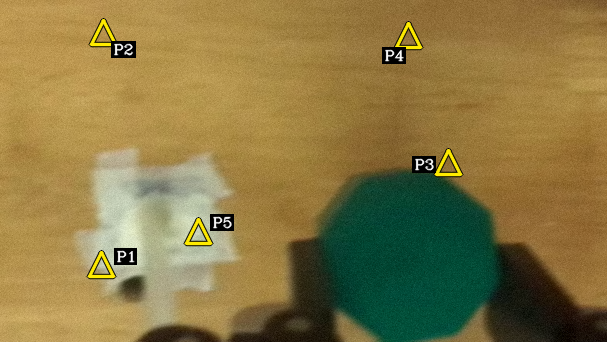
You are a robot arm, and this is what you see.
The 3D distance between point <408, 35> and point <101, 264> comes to 118 mm.
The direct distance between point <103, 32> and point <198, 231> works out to 67 mm.
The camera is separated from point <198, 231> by 231 mm.
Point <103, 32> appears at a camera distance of 224 mm.
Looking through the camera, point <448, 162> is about 236 mm away.
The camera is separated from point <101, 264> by 231 mm.
